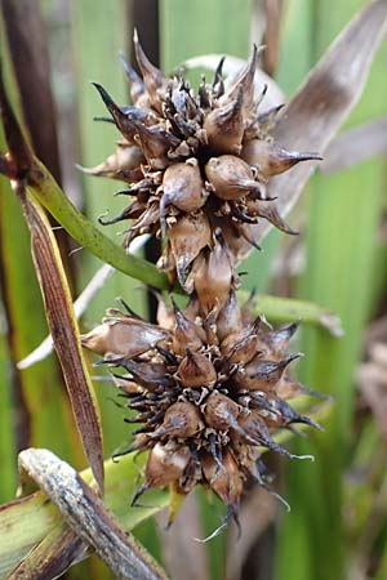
How much more distant from the viewpoint is the point at column 0, row 333 than the point at column 137, row 370? Reply in plain English.
Answer:
The gap is 1.6 in.
Estimate the camera's range to the dried leaf sheath at column 65, row 331. Reply in plain English.
Answer:
It's roughly 4.5 in from the lens.
From the camera, how far is the point at column 50, row 275? Reply in plain English.
Answer:
That's 4.5 in.
Say the depth of the green stem at column 88, row 230. Reply in plain English.
Answer:
I'd say 4.5 in.
I want to know how far the dried leaf sheath at column 65, row 331 is from the green stem at column 88, row 230. Reply in plain English.
Answer:
Approximately 0.4 in.
So how far away from us is the point at column 169, row 420 in this picture? Reply in plain English.
Answer:
The point at column 169, row 420 sits about 4.6 in away.
I'm wondering how far the point at column 50, row 275 is from the point at column 137, row 370. Reply in plain English.
Answer:
Roughly 0.5 in.
